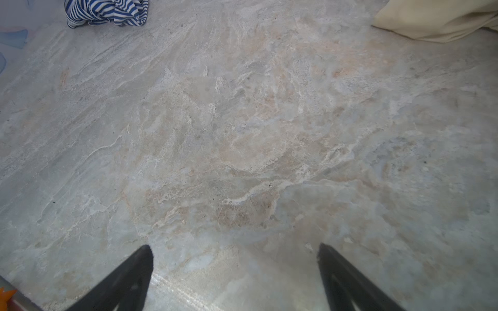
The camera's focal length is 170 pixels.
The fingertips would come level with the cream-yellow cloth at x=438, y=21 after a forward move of 21.1 centimeters.
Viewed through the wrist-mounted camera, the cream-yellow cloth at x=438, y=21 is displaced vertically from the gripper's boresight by 13.0 centimeters up.
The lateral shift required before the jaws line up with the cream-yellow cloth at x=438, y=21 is 26.4 centimeters to the right.
